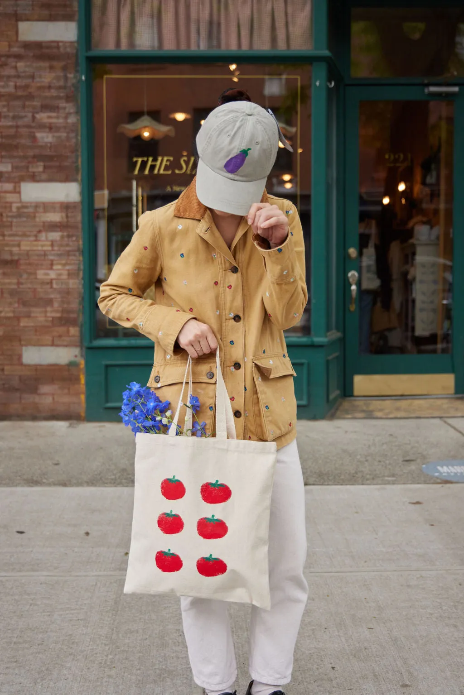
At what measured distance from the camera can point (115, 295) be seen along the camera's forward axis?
2422mm

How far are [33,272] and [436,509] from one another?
3.83 metres

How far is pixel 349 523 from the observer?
428 cm

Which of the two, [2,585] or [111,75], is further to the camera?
[111,75]

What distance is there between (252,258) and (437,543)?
229 cm

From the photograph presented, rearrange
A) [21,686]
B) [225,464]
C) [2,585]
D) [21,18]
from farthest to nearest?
1. [21,18]
2. [2,585]
3. [21,686]
4. [225,464]

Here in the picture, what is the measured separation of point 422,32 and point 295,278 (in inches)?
225

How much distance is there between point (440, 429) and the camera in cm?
619

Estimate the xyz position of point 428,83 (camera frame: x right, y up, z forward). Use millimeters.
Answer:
(1782, 2396, 7035)

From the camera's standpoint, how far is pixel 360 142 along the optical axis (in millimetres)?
7160

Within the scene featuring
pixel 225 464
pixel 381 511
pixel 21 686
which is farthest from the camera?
pixel 381 511

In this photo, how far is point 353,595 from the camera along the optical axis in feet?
11.2

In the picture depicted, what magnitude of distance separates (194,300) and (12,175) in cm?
466

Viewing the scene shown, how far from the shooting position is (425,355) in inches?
288

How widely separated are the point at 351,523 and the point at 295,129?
3.64 metres

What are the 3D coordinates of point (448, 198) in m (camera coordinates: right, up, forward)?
(2.02, 1.39, 7.24)

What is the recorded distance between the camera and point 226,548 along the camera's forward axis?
2160 mm

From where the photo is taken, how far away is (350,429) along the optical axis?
6234mm

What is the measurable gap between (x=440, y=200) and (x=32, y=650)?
223 inches

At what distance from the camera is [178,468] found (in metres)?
2.14

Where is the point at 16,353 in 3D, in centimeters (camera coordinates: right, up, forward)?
(-182, -5, 657)

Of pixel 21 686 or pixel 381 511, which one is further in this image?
pixel 381 511

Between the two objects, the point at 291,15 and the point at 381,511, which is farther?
the point at 291,15
